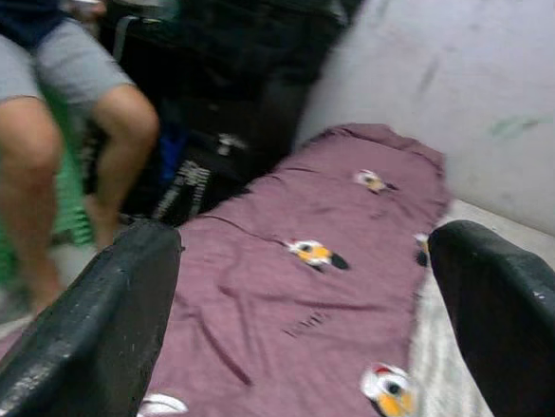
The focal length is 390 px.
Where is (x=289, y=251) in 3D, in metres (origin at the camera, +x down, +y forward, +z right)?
(0.082, 0.736, 0.024)

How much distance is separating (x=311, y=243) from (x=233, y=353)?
0.327m

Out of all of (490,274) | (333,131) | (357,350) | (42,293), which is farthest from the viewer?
(333,131)

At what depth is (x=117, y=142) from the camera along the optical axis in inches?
36.92

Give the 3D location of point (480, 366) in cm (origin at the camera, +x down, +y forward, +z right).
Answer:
(3.3, 7.9, 4.2)

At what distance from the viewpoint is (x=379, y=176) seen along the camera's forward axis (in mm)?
1110

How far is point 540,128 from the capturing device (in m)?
1.079

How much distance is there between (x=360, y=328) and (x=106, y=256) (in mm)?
572

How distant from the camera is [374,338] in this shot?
22.84 inches

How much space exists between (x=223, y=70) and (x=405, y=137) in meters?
0.618

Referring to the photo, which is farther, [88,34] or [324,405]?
[88,34]

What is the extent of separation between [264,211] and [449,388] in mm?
483

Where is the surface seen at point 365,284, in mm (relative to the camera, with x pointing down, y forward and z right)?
(138, 694, 160)

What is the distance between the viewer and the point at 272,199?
90.7 cm

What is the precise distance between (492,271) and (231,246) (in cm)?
65.3

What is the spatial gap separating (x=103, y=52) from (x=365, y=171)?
75.5cm

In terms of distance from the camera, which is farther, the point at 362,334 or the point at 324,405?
the point at 362,334

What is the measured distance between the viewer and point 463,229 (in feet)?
0.304

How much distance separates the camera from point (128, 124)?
0.911 metres

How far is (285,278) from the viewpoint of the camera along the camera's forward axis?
659 millimetres

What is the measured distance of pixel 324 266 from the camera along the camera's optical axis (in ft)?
2.350

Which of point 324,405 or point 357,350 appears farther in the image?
point 357,350

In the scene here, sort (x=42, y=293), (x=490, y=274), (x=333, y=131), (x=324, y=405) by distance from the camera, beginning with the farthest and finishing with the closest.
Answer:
(x=333, y=131) > (x=42, y=293) > (x=324, y=405) > (x=490, y=274)
